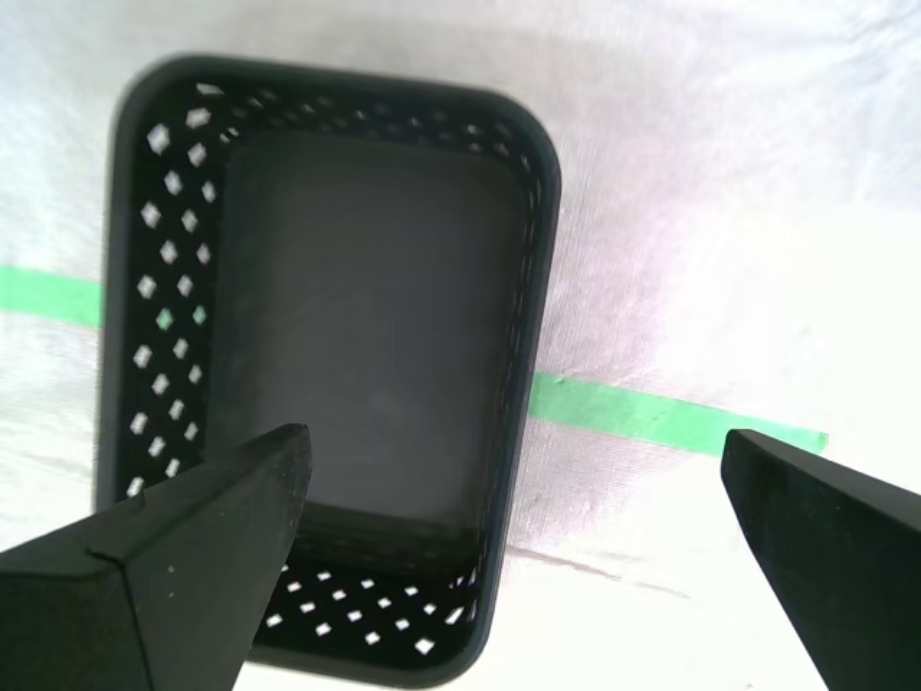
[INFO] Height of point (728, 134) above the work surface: 0.0 centimeters
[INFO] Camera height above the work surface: 22.6 centimeters
